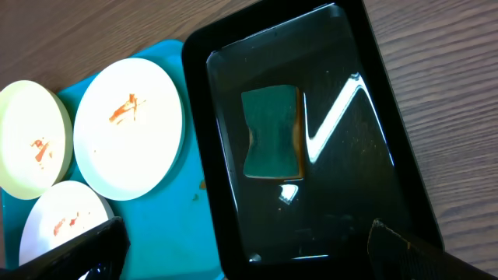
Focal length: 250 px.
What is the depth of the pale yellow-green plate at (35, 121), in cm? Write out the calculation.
Physical size: about 17.7 cm
Edge pixels: (36, 83), (36, 197)
Size in the image = 197 - 83 = 114 px
Distance = focal length * physical size / size in the image = 250 * 17.7 / 114 = 38.8 cm
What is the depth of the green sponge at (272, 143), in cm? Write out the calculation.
Physical size: about 9.1 cm
Edge pixels: (271, 86), (273, 178)
Size in the image = sqrt((273 - 271)^2 + (178 - 86)^2) = 92 px
Distance = focal length * physical size / size in the image = 250 * 9.1 / 92 = 24.7 cm
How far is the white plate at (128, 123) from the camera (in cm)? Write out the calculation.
Physical size: about 18.7 cm
Edge pixels: (129, 58), (129, 199)
Size in the image = 199 - 58 = 141 px
Distance = focal length * physical size / size in the image = 250 * 18.7 / 141 = 33.2 cm
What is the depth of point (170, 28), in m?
0.343
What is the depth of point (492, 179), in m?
0.208
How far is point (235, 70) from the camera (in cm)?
29.8
